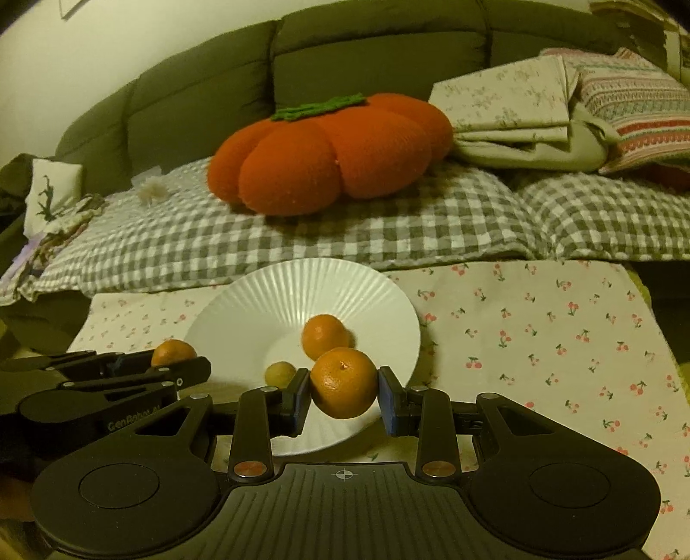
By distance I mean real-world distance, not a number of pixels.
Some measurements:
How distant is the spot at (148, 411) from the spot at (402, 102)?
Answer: 45.7 cm
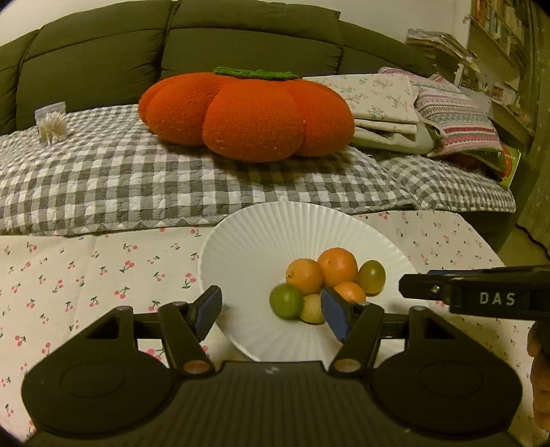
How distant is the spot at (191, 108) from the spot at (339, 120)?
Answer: 20.5 cm
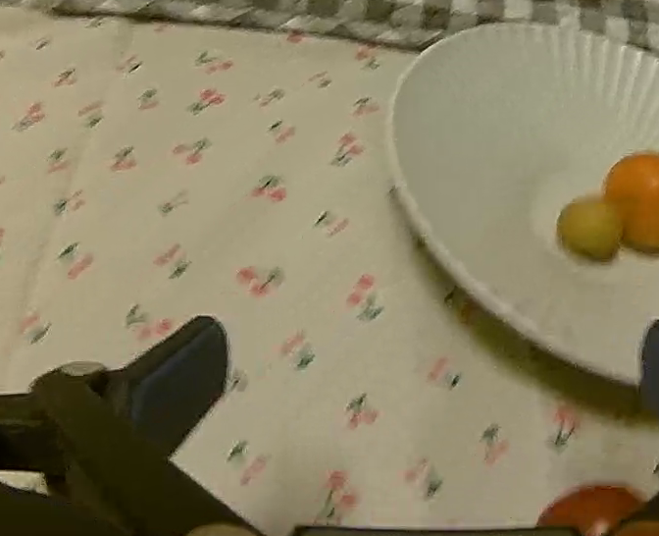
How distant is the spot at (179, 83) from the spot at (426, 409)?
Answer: 20.6 cm
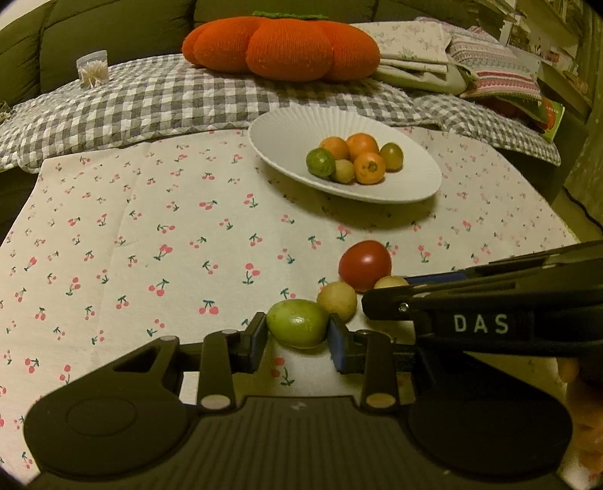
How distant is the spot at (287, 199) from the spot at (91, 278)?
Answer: 19.2 cm
